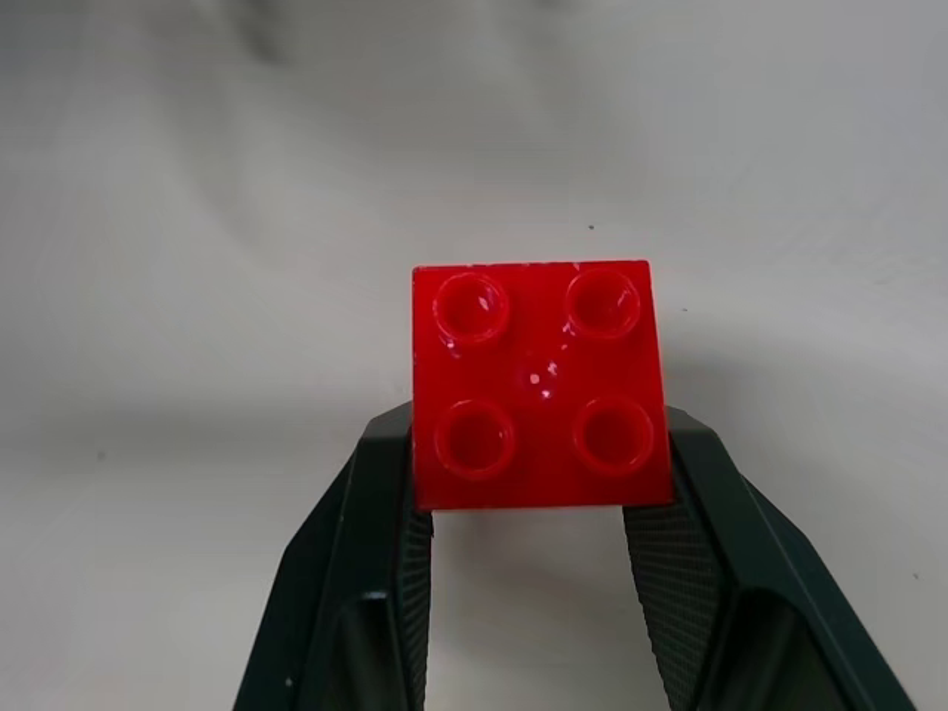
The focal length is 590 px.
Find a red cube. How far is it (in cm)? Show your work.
Pixel: (538, 406)
Edges: (414, 388), (661, 382)
Apparent size = sqrt((661 - 414)^2 + (388 - 382)^2) = 247 px
Physical size ≈ 3.1 cm
Distance from the camera = focal length * physical size / apparent size = 590 * 3.1 / 247 = 7.4 cm
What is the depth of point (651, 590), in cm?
7.9
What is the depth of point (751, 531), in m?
0.062
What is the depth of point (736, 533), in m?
0.062
